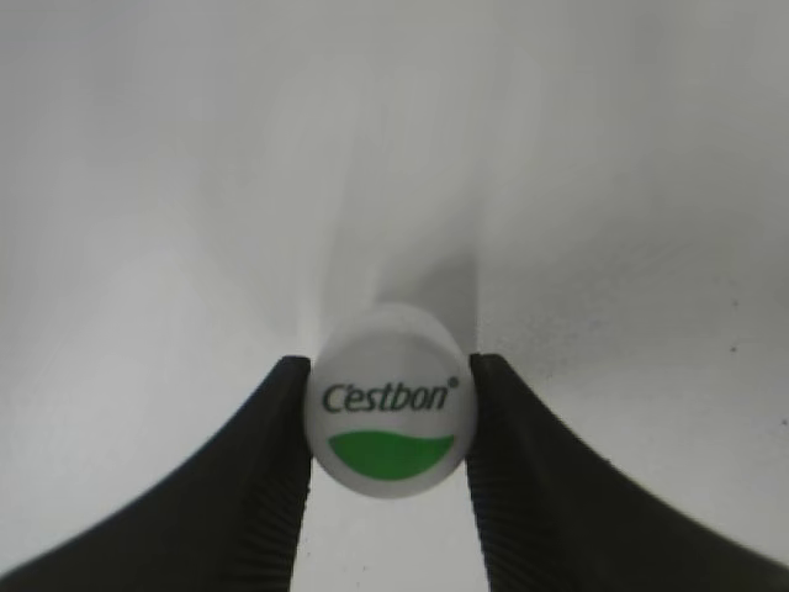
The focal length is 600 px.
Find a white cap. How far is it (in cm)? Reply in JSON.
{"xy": [390, 406], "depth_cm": 9.6}
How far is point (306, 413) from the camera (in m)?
0.100
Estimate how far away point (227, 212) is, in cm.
12.2
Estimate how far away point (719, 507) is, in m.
0.119
